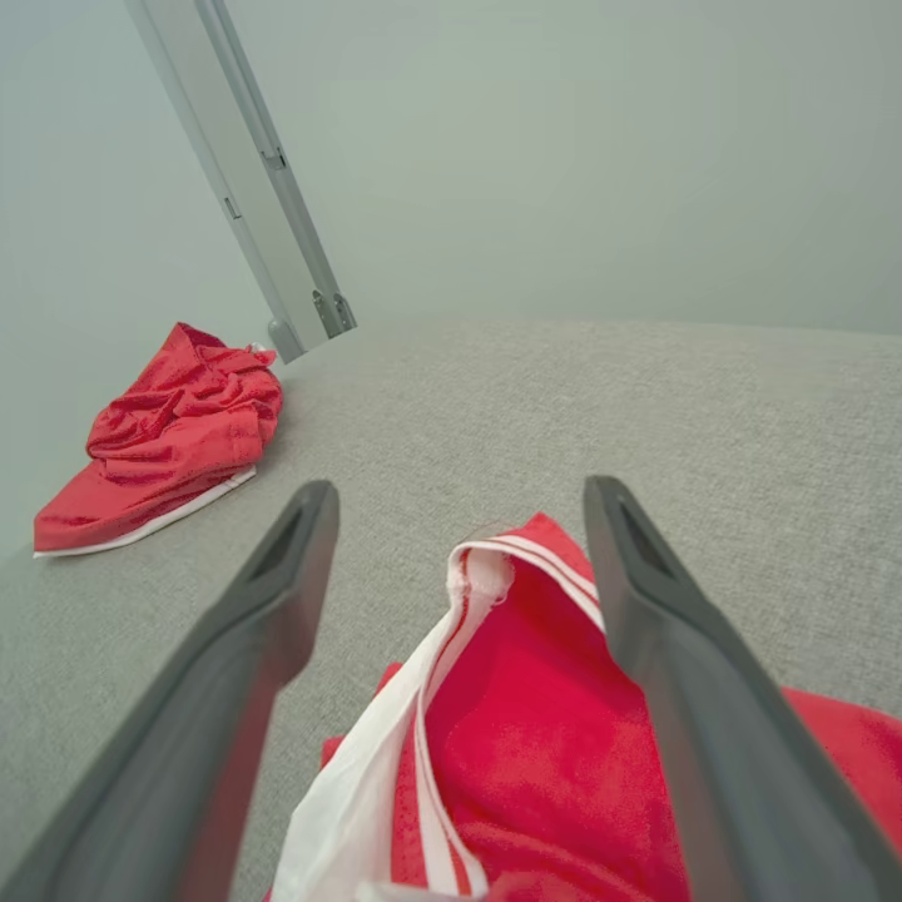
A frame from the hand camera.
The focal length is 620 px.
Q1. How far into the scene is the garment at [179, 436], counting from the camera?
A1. 0.408m

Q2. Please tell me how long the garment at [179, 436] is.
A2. 0.196m

